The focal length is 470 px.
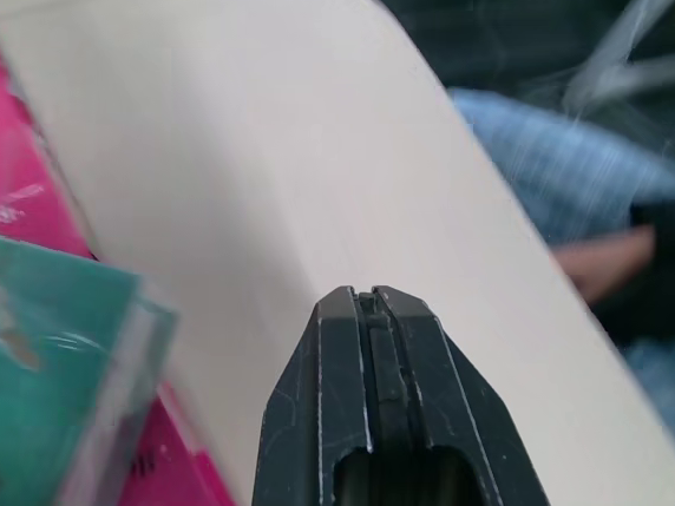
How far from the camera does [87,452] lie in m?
0.090

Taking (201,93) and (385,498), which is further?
(201,93)

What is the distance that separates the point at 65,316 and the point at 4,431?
0.025 m

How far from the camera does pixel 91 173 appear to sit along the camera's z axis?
170 millimetres

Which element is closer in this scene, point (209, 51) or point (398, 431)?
point (398, 431)

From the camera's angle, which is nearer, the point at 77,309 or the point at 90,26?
the point at 77,309

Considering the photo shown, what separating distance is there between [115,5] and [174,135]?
78 mm

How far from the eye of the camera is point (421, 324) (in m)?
0.074

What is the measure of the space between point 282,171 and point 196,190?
34 millimetres

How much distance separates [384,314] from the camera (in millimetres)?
79

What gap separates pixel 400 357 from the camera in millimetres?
69

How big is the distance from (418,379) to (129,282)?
7.1cm

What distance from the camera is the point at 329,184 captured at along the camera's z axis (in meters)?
0.184

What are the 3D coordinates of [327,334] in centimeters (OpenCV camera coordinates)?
(-0.2, 1.2, 7.1)

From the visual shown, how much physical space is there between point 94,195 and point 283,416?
141 mm

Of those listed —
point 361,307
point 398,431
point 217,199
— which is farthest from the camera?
point 217,199

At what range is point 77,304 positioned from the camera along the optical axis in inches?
3.90

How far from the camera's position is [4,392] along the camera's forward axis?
0.294ft

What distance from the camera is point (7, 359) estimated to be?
0.304ft

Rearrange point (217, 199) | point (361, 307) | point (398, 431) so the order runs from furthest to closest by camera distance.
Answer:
point (217, 199)
point (361, 307)
point (398, 431)

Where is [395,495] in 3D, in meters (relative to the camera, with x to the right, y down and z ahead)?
(0.008, 0.032, 0.061)

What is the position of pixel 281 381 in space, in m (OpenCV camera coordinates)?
(-0.008, 0.019, 0.067)
